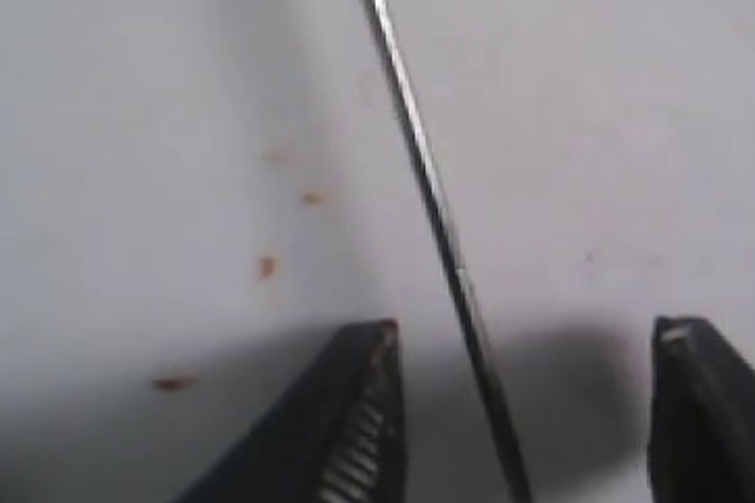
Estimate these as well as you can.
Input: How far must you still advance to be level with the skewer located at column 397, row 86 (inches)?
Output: 0.4
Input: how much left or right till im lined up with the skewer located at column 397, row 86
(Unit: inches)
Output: left 0.6
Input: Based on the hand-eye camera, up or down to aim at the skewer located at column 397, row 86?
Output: up
